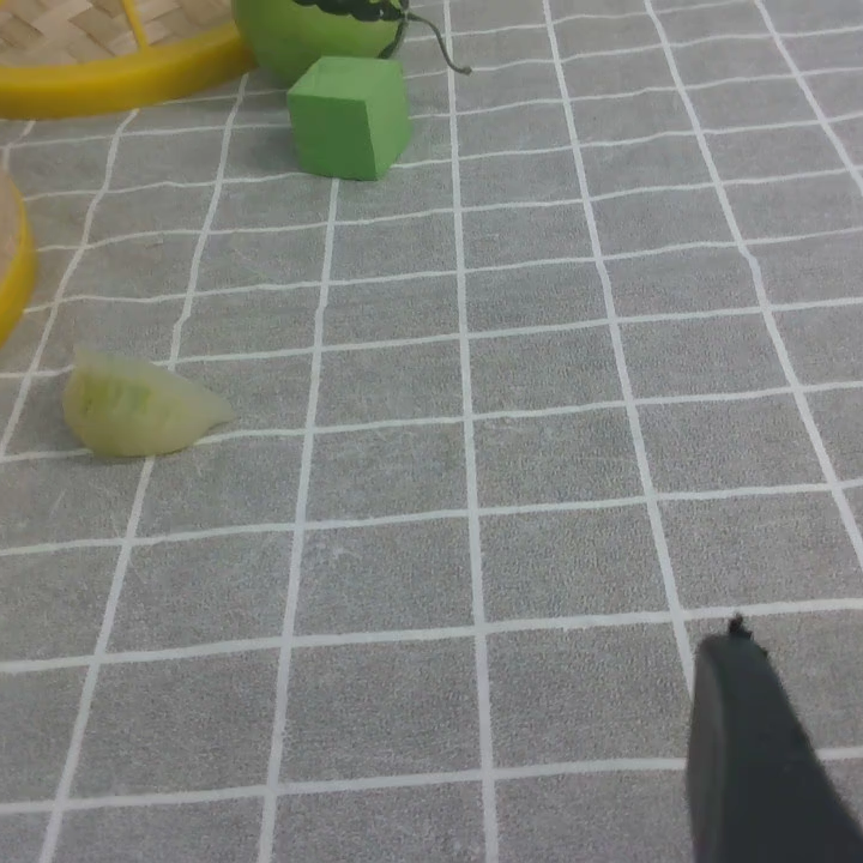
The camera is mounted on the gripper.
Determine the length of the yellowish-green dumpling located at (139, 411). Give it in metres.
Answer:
About 0.047 metres.
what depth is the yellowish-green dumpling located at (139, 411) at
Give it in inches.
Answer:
About 12.9 inches.
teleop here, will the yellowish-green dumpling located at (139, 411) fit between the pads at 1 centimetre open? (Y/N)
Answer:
N.
